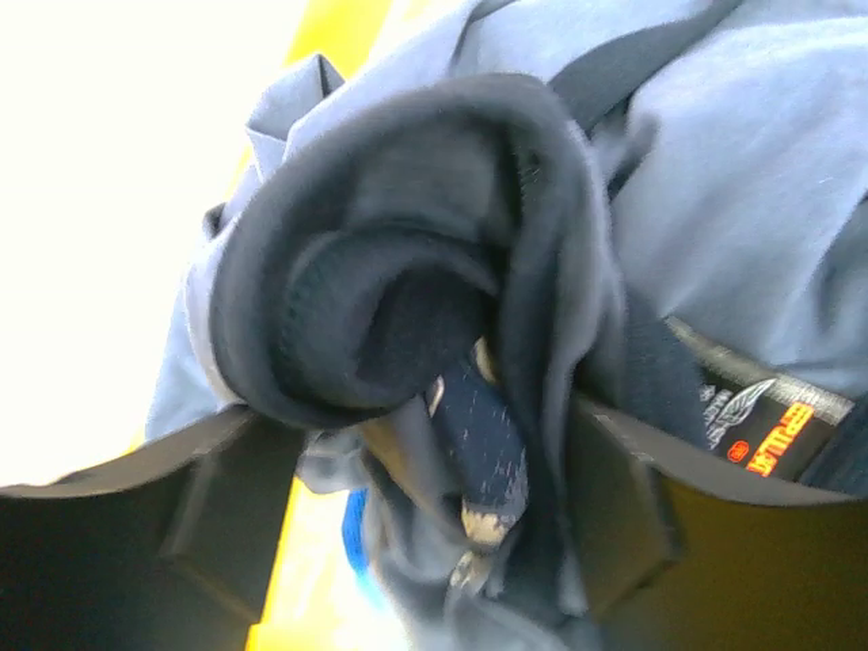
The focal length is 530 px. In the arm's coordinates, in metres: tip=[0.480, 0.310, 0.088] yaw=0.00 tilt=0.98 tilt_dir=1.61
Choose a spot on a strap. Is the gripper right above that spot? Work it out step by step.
Strap: pixel (606, 75)
Where the gripper would land: (426, 389)
Offset right in the image ≈ 0.047 m
Offset up in the image ≈ 0.080 m
Image right, in the arm's axes = (cos(yaw), sin(yaw)) = (cos(0.00), sin(0.00)) = (1.000, 0.000)
Image up, in the arm's axes = (-sin(yaw), cos(yaw)) = (0.000, 1.000)
Move = offset right * image right + offset up * image up = 0.047 * (1.000, 0.000) + 0.080 * (0.000, 1.000) = (0.047, 0.080) m
New position = tip + move = (0.480, 0.310) + (0.047, 0.080) = (0.527, 0.390) m
Length of the move = sqrt(0.047^2 + 0.080^2) = 0.093 m
Lined up (within 0.02 m)? 0.093 >= 0.02, so no
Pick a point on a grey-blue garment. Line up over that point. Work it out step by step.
Grey-blue garment: pixel (730, 163)
Where the gripper would land: (426, 389)
Offset right in the image ≈ 0.073 m
Offset up in the image ≈ 0.053 m
Image right, in the arm's axes = (cos(yaw), sin(yaw)) = (cos(0.00), sin(0.00)) = (1.000, 0.000)
Image up, in the arm's axes = (-sin(yaw), cos(yaw)) = (0.000, 1.000)
Move = offset right * image right + offset up * image up = 0.073 * (1.000, 0.000) + 0.053 * (0.000, 1.000) = (0.073, 0.053) m
New position = tip + move = (0.480, 0.310) + (0.073, 0.053) = (0.553, 0.363) m
Length of the move = sqrt(0.073^2 + 0.053^2) = 0.090 m
Lined up before moving (within 0.02 m)? 0.090 >= 0.02, so no
